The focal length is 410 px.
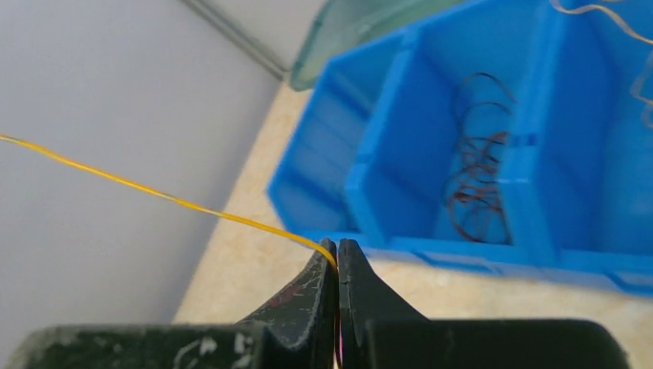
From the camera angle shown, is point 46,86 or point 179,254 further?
point 179,254

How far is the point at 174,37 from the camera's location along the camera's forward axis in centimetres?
86.0

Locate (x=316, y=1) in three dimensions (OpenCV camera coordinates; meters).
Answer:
(-0.018, -0.352, 0.797)

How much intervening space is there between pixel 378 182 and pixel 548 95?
15.9cm

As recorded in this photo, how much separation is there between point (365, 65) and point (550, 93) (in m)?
0.282

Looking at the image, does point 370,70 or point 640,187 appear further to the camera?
point 370,70

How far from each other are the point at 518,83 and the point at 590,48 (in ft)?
0.391

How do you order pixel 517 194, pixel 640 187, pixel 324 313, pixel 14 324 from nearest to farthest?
pixel 324 313 → pixel 517 194 → pixel 640 187 → pixel 14 324

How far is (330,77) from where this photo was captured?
1.776ft

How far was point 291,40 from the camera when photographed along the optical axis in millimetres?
911

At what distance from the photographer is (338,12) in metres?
0.756

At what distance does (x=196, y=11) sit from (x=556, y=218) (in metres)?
0.854

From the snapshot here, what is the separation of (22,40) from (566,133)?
81.4 centimetres

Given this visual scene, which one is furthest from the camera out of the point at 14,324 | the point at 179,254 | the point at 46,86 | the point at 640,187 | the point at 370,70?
the point at 179,254

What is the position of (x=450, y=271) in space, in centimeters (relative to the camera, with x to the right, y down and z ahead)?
(11.7, 8.2, 38.3)

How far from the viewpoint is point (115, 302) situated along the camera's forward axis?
2.454 ft

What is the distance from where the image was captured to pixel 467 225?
38.9 cm

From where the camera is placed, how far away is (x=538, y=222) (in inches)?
9.89

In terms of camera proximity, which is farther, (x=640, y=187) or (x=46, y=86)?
(x=46, y=86)

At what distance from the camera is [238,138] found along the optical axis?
0.927 m

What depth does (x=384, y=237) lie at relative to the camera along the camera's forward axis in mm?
376

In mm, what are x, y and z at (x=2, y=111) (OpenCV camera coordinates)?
(-510, -116, 678)

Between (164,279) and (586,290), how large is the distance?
2.371ft
